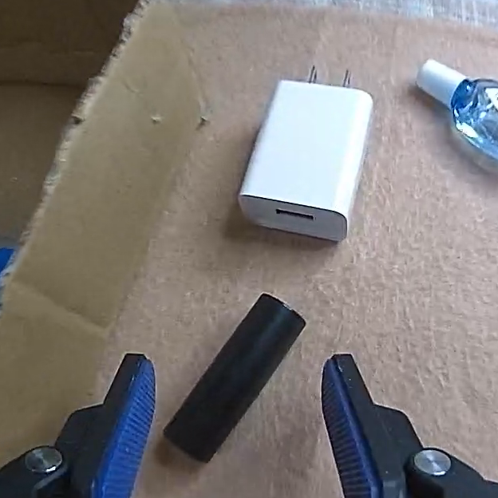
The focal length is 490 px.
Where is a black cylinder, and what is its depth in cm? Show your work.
Location: (236, 389)
Endpoints: (181, 452), (287, 305)
Size in the image = √((287 - 181)² + (452 - 305)²) = 181 px
Actual size ≈ 5.2 cm
Depth = focal length · actual size / size in the image = 490 · 5.2 / 181 = 14.1 cm
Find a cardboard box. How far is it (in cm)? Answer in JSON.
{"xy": [107, 197], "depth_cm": 13.5}
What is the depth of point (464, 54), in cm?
18.1
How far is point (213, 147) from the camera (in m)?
0.187
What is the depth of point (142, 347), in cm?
16.0
